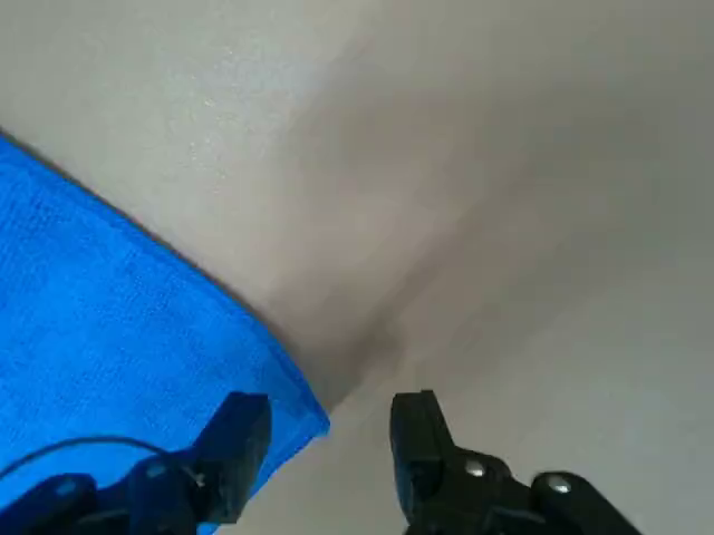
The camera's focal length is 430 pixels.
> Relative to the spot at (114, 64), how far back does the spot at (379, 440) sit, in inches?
2.0 inches
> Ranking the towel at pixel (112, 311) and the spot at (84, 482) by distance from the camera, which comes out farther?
the towel at pixel (112, 311)
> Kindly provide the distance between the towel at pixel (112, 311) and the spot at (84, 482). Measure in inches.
3.4 inches
